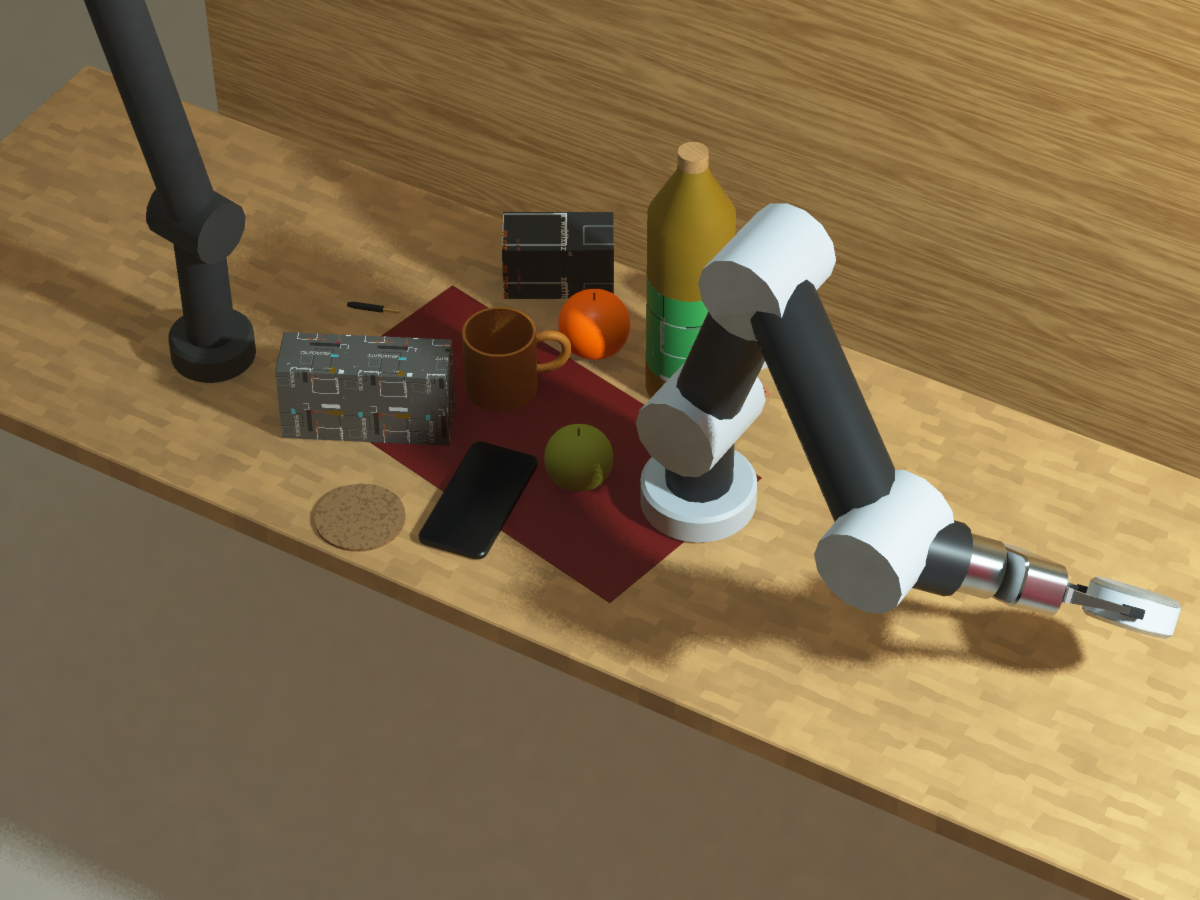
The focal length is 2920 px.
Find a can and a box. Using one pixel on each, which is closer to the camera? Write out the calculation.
Can: pixel (1152, 603), depth ~ 262.4 cm
Box: pixel (557, 254), depth ~ 310.1 cm
Depths: 262.4 < 310.1
Answer: can
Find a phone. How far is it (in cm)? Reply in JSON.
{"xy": [478, 500], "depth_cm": 291.9}
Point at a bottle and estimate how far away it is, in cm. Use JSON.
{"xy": [679, 259], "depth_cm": 287.4}
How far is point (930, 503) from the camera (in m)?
2.569
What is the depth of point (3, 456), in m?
4.002
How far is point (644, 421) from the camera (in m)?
2.818
